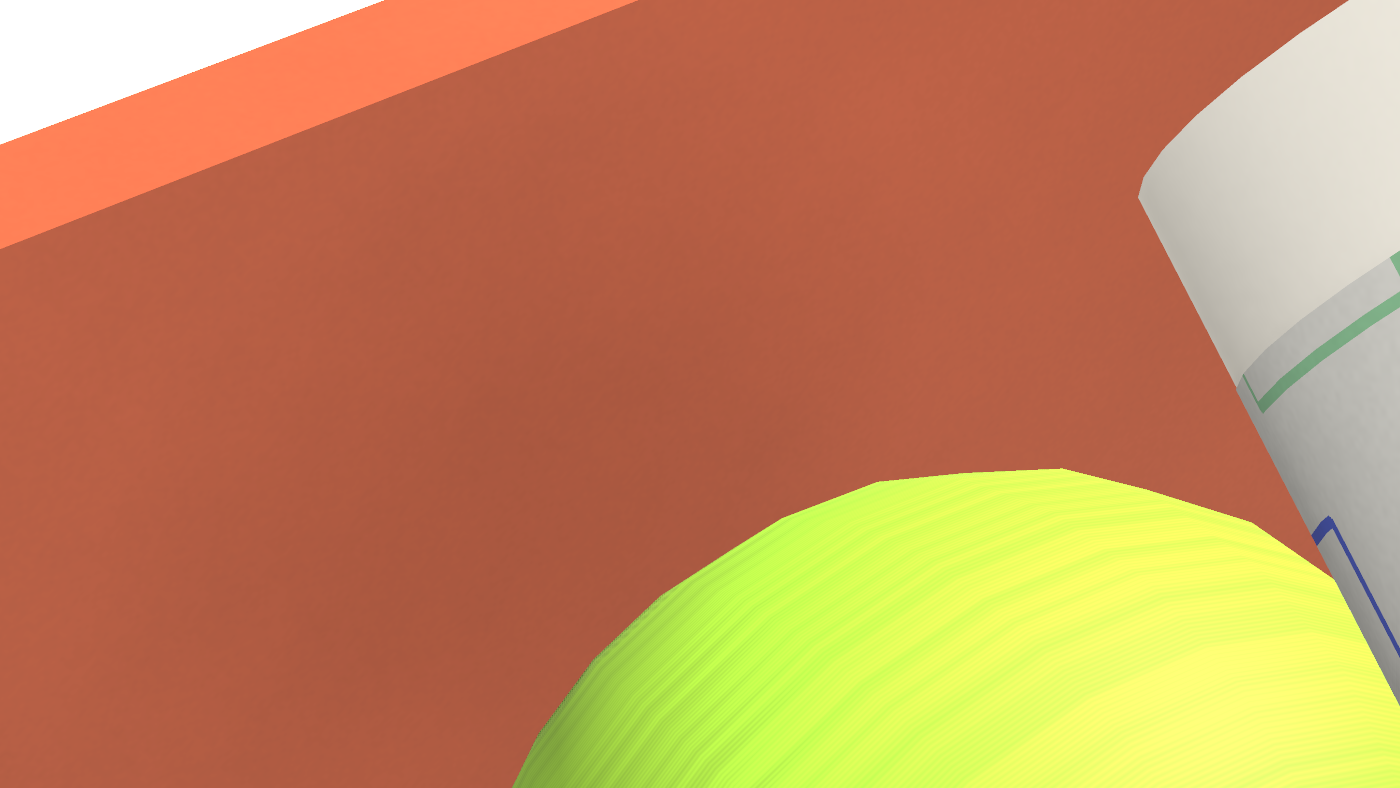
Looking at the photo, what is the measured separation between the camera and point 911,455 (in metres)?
0.35

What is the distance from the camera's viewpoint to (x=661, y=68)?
0.30 metres

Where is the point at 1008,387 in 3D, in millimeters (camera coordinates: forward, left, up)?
(355, -29, 1)

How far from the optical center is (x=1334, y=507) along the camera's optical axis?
0.24 meters

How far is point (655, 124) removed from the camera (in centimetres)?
30.4

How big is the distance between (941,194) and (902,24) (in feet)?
0.07

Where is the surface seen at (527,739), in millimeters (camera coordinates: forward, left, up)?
(340, 16, -31)

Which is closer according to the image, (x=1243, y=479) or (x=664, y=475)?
(x=664, y=475)

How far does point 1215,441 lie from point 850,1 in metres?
0.09

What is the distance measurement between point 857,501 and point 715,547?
0.07 meters

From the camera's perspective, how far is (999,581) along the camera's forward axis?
25.8 centimetres

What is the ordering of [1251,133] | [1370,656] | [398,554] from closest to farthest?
[1251,133] → [1370,656] → [398,554]

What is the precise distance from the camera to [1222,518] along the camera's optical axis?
0.906 feet

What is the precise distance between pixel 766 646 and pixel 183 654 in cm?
6.5

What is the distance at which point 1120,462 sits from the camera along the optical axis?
374 mm

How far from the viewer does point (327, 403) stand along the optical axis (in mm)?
298

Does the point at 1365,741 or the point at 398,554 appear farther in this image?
the point at 398,554

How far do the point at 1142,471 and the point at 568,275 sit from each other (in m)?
0.09

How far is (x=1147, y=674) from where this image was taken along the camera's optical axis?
9.93 inches

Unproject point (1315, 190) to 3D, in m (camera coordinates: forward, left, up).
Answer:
(0.235, -0.039, 0.013)

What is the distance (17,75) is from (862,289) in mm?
353

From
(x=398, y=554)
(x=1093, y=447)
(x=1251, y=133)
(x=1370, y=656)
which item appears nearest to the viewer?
(x=1251, y=133)
